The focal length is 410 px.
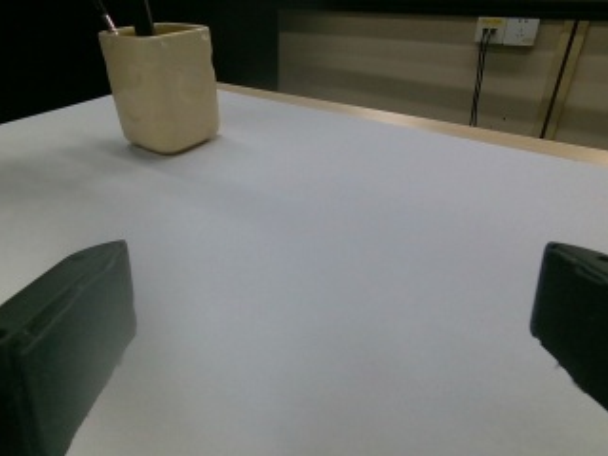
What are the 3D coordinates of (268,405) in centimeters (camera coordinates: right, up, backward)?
(-1.5, -7.4, -17.2)

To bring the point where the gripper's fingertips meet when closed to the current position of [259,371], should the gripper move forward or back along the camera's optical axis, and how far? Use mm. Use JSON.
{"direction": "forward", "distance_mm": 74}

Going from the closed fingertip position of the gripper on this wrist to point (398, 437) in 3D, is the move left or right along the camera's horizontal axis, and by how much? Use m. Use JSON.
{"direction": "right", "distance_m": 0.030}

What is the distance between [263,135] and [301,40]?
133.7 cm

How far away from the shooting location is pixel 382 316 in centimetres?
21.4

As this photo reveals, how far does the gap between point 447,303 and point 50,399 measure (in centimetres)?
19.8

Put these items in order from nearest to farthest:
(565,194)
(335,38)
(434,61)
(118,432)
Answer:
1. (118,432)
2. (565,194)
3. (434,61)
4. (335,38)

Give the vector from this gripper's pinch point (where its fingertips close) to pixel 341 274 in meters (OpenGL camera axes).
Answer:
(0.016, -0.021, -0.131)

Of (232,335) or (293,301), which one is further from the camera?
(293,301)

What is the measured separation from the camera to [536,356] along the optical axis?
0.191m

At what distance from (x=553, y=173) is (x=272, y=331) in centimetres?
28.1

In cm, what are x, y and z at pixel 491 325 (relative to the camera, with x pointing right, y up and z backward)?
(9.3, -4.9, -20.7)

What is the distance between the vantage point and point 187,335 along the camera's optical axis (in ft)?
0.676

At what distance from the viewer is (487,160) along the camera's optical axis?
14.68 inches

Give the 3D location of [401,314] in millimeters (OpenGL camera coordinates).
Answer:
(50, -45, -215)

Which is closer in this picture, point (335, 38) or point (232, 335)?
point (232, 335)

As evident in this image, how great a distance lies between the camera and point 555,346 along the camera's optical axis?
0.280 feet

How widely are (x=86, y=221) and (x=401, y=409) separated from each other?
0.253m

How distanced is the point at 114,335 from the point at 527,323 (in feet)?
0.647

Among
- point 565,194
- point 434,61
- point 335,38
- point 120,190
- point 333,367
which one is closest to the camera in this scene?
point 333,367

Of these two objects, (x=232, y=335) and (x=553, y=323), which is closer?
(x=553, y=323)

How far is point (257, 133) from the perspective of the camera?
44.5 cm

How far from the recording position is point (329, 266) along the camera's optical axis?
0.818 feet

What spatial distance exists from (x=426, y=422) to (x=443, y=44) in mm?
1436

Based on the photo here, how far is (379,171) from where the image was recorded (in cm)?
35.9

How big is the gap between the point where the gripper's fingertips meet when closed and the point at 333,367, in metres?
0.095

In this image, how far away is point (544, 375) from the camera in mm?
182
